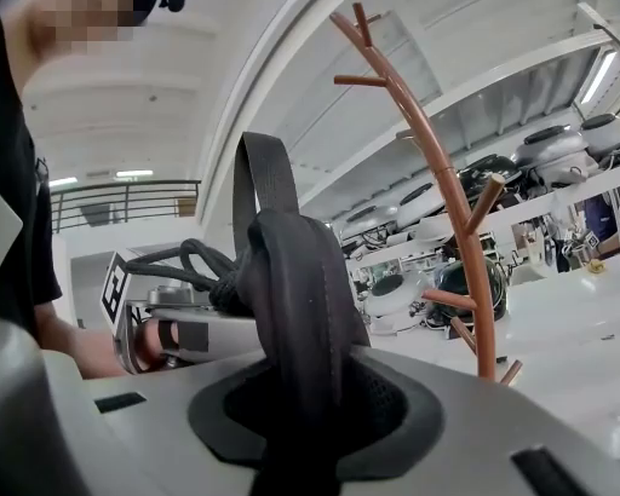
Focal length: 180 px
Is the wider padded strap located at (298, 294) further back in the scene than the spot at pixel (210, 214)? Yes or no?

no

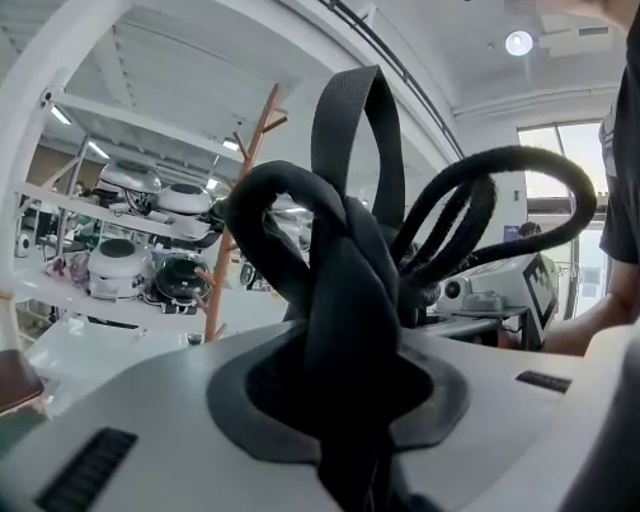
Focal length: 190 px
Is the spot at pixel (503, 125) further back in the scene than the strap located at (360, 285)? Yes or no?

yes

